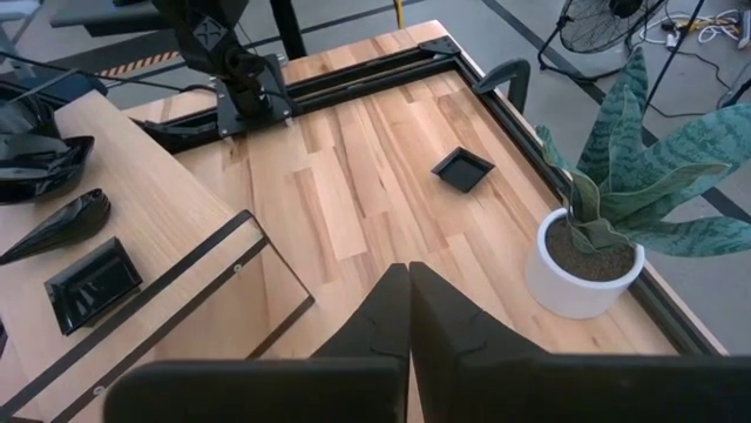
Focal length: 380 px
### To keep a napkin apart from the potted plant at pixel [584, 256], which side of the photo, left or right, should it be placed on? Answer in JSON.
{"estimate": "left"}

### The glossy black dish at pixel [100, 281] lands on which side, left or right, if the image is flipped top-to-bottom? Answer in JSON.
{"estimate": "left"}

